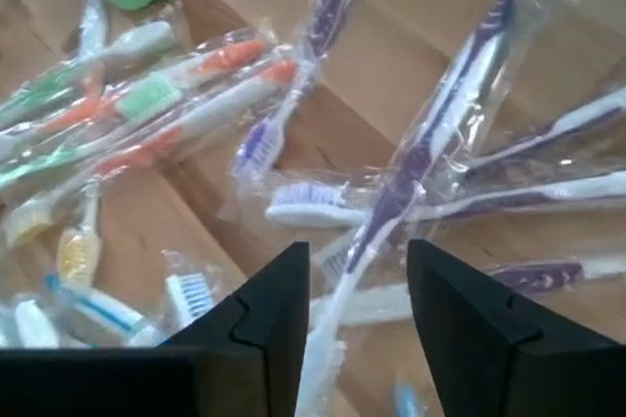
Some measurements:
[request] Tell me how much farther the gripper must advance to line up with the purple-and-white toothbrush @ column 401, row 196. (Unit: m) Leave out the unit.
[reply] 0.055
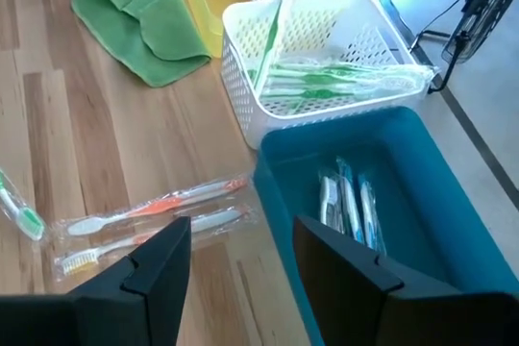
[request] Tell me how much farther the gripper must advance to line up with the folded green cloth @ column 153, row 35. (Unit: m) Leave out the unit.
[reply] 0.335
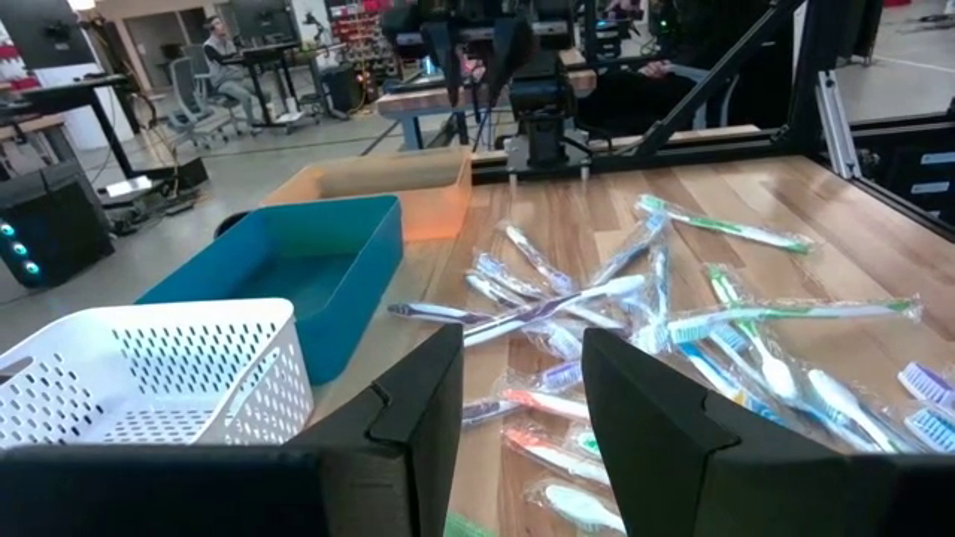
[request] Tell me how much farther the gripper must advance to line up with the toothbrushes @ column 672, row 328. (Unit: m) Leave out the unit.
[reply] 0.217
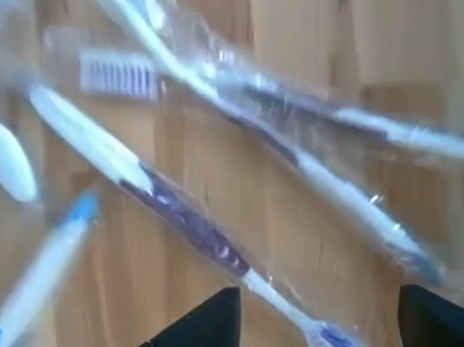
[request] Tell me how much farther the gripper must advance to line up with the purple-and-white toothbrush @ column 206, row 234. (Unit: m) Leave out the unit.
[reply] 0.067
